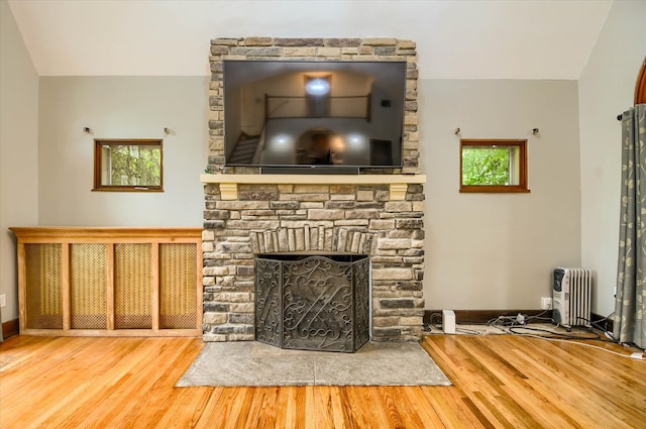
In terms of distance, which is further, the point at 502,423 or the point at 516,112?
the point at 516,112

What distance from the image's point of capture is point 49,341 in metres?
2.82

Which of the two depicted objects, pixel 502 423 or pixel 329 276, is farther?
pixel 329 276

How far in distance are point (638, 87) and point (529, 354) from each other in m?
2.40

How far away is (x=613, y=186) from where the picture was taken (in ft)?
9.78

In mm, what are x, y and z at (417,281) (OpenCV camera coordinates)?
(836, 590, 2852)

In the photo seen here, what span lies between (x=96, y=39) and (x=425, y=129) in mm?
3263

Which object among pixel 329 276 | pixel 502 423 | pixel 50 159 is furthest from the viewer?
pixel 50 159

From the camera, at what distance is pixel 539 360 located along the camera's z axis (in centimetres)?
246

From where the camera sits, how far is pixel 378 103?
2758 mm

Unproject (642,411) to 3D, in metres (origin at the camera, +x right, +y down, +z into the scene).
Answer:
(1.85, 1.14, 1.86)

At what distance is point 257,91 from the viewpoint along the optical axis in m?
2.75

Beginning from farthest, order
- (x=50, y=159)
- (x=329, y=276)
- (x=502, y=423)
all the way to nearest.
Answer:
(x=50, y=159)
(x=329, y=276)
(x=502, y=423)

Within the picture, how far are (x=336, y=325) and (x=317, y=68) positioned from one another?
2179 mm

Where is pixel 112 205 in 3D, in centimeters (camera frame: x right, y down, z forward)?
(-211, -9, 322)

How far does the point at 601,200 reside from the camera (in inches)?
122

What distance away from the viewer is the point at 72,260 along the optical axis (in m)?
2.94

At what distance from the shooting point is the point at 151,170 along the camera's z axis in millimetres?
3287

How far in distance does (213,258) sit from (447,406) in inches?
81.8

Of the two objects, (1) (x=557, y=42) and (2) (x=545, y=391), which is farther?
(1) (x=557, y=42)

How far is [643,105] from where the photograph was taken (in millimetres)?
2582

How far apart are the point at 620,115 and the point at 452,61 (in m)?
1.50

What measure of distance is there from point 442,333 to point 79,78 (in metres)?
4.33
